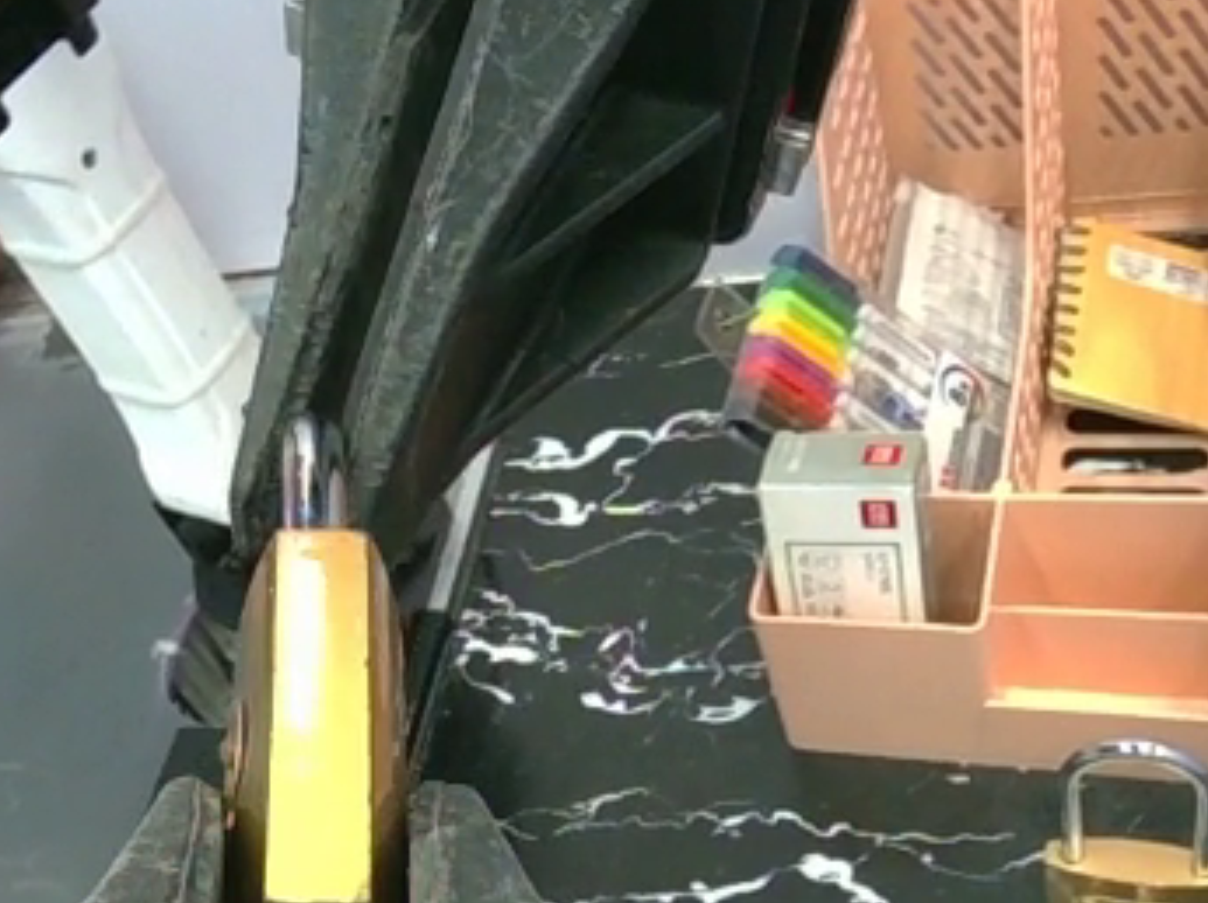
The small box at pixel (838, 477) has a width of 5.5 centimeters.
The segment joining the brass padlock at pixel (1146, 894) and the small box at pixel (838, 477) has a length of 17.4 centimeters.
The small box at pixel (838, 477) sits 53.6 centimeters from the camera.
